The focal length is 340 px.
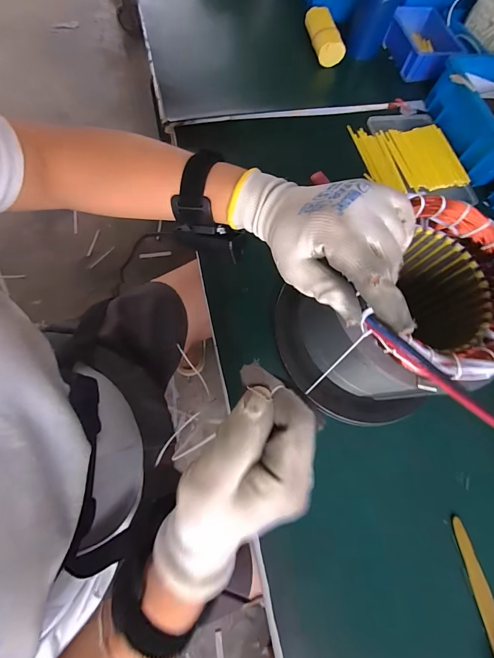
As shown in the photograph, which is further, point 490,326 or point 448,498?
point 448,498

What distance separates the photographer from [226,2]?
52.7 centimetres

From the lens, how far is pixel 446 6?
1.550 feet

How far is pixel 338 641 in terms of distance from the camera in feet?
1.18

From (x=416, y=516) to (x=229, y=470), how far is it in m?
0.28

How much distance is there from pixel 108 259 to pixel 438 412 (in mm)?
1150

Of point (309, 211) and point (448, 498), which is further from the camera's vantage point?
point (448, 498)

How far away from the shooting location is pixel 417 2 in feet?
1.57

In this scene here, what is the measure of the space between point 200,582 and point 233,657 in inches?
39.57

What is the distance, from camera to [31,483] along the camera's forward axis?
24.7 cm

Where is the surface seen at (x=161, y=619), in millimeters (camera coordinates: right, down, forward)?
(-49, 163, 246)

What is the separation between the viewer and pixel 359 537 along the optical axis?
387 mm

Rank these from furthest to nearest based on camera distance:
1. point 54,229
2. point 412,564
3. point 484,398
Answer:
point 54,229 → point 484,398 → point 412,564

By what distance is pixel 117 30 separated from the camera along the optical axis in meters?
1.48

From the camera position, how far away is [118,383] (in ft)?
1.63

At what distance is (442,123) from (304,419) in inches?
23.09

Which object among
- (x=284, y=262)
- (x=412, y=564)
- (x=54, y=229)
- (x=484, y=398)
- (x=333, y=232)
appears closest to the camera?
(x=333, y=232)

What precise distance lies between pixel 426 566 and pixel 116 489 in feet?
1.04

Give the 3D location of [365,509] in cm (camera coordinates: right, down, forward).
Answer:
(12.7, 17.6, 39.9)

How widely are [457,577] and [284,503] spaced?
0.27 meters

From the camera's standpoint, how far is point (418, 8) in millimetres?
489

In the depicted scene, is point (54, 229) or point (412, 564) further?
point (54, 229)

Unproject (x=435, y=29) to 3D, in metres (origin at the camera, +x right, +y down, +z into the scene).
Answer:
(0.368, -0.586, 0.519)
